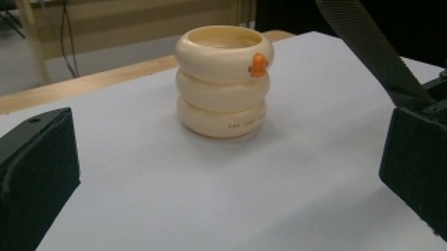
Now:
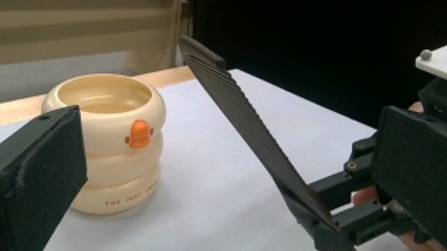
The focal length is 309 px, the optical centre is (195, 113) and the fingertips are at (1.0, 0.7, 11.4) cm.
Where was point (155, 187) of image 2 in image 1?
[263, 120]
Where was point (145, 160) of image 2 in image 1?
[258, 92]
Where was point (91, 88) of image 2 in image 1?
[207, 38]
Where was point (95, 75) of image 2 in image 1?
[209, 27]
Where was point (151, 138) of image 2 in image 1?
[266, 70]
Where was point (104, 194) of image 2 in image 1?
[226, 119]
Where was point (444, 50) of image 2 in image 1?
out of view
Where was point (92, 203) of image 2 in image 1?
[217, 126]
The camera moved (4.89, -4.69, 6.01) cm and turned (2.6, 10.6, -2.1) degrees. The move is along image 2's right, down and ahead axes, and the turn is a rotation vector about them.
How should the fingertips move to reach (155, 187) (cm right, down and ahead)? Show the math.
Match in image 1: (263, 120)
Lens distortion: small
Without the rotation = (263, 120) rotated by (-2.6, -10.6, 2.1) degrees = (204, 135)
Disparity in y = 135 − 187 = -52 px
Pixels from centre = 135 − 113 = 22 px
Depth = (focal length × move down − pixels from centre × move ahead) ÷ disparity = (309 × (-4.69) − 22 × 6.01) ÷ (-52) = (-1449.21 − 132.22) ÷ (-52) = -1581.43 ÷ (-52) = 30.4 cm
Right of the camera = (x − centre x) × depth ÷ focal length = (155 − 195) × 30.4 ÷ 309 = -3.9 cm
Down from the camera = (y − centre y) × depth ÷ focal length = (187 − 113) × 30.4 ÷ 309 = 7.3 cm
Offset = (right, down, depth) − fingertips = (-3.9, 7.3, 30.4) − (1.0, 0.7, 11.4) = (-4.9, 6.6, 19.0) cm
Is that point where the fingertips would close? no
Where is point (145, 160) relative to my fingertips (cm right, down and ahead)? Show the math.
Match in image 1: (258, 92)
Lens distortion: small
Without the rotation = (258, 92) rotated by (-2.6, -10.6, 2.1) degrees = (200, 108)
Disparity in x = 200 − 145 = 55 px
Pixels from centre = 200 − 195 = 5 px
Depth = (focal length × move right − pixels from centre × move ahead) ÷ disparity = (309 × 4.89 − 5 × 6.01) ÷ 55 = (1511.01 − 30.05) ÷ 55 = 1480.96 ÷ 55 = 26.9 cm
Right of the camera = (x − centre x) × depth ÷ focal length = (145 − 195) × 26.9 ÷ 309 = -4.4 cm
Down from the camera = (y − centre y) × depth ÷ focal length = (160 − 113) × 26.9 ÷ 309 = 4.1 cm
Offset = (right, down, depth) − fingertips = (-4.4, 4.1, 26.9) − (1.0, 0.7, 11.4) = (-5.4, 3.4, 15.5) cm
Is that point where the fingertips would close? no
